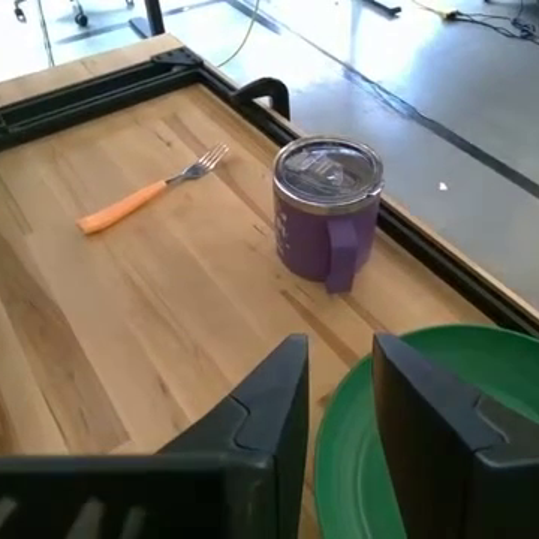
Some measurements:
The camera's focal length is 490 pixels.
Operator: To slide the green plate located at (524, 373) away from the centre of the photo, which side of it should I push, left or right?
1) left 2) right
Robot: 1) left
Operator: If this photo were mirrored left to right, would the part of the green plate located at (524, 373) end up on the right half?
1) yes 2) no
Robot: 2) no
